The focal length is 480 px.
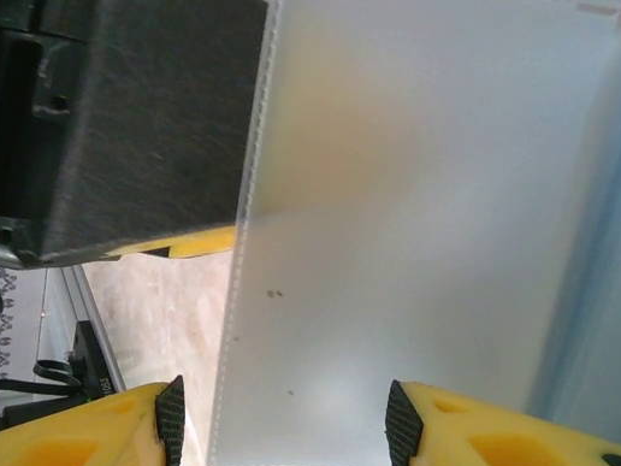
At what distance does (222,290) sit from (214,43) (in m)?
0.138

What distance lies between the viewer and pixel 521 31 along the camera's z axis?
0.305 feet

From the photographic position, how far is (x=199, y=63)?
0.080 metres

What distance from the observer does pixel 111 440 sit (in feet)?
0.219

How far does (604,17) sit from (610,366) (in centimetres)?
6.3

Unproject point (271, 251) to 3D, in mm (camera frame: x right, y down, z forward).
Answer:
(-8, 4, 99)

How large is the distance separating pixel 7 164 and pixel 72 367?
33.2 centimetres

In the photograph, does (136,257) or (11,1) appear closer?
(11,1)

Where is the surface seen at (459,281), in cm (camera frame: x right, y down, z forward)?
(3.0, 1.0, 9.7)

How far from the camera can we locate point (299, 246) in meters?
0.099

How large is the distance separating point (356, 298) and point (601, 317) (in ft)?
0.146

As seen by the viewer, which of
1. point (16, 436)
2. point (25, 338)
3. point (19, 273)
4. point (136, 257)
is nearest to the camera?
point (16, 436)

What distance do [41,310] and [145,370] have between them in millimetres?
389

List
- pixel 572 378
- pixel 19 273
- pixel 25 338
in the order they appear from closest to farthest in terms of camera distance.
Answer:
pixel 572 378 < pixel 19 273 < pixel 25 338

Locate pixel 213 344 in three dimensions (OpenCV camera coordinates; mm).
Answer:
(-44, 50, 210)

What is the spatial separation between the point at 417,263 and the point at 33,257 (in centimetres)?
7.3

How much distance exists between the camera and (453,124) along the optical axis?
9.4cm

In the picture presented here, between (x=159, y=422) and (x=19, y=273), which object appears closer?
(x=159, y=422)

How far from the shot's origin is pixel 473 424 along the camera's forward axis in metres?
0.073

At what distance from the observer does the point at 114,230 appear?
77 millimetres

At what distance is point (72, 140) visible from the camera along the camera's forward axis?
0.076 metres

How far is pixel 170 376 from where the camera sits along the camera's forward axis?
0.249 m

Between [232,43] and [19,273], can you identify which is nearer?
[232,43]
